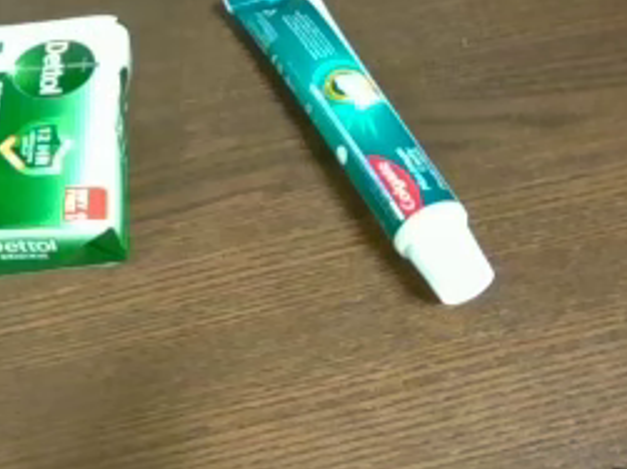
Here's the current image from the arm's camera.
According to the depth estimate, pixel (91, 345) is 232 mm from the camera.
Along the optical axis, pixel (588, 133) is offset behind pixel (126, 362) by 55 mm.
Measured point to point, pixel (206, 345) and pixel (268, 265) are 32 mm apart.
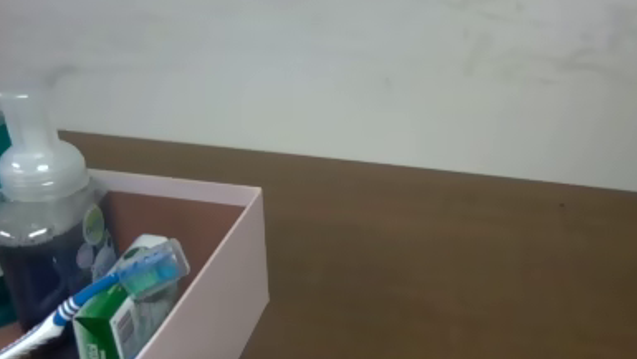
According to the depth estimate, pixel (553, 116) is 569 mm from the camera.
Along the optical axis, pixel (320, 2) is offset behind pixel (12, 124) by 277 mm.
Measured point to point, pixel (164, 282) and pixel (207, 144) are 379 mm apart.
